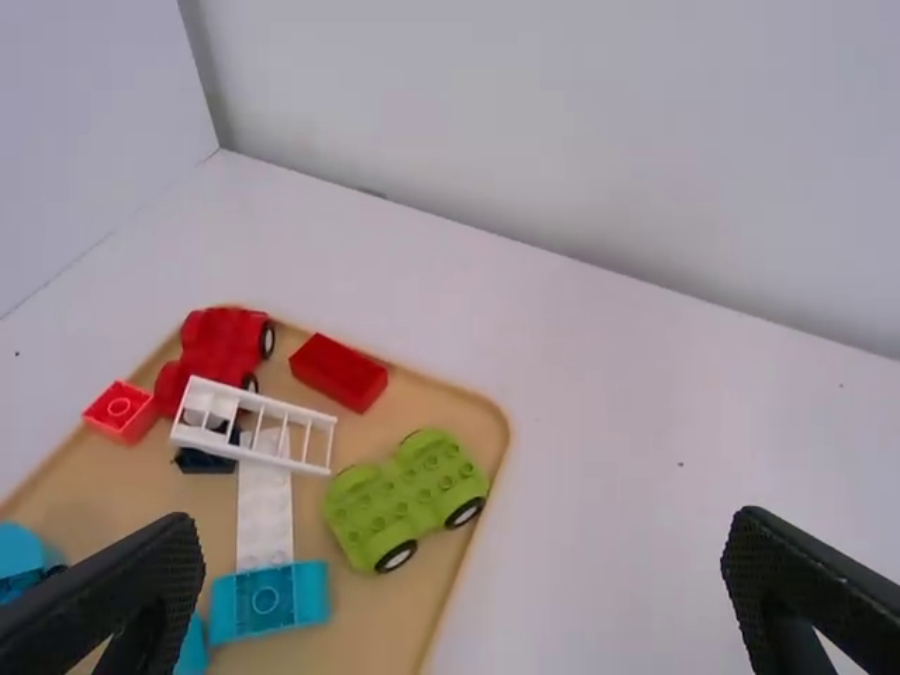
(1) Before I pick it up, is the light-blue block located at (298,596) wider than 21 millimetres?
Solution: yes
(2) How far from the light-blue block located at (298,596) is the wooden tray located at (409,602)? Roughly is fine. Say it as you would aloud.
Solution: sixty-three millimetres
(3) what is distance of the wooden tray located at (409,602) to the camera
Roughly is fine. Say it as you would aloud.
Solution: three hundred fifteen millimetres
(4) How long is the light-blue block located at (298,596) physically? Roughly is fine. Say it as you would aloud.
Solution: sixty millimetres
(5) Give me the depth of the light-blue block located at (298,596). Roughly is fine. Say it as you would aloud.
Solution: two hundred ninety-one millimetres
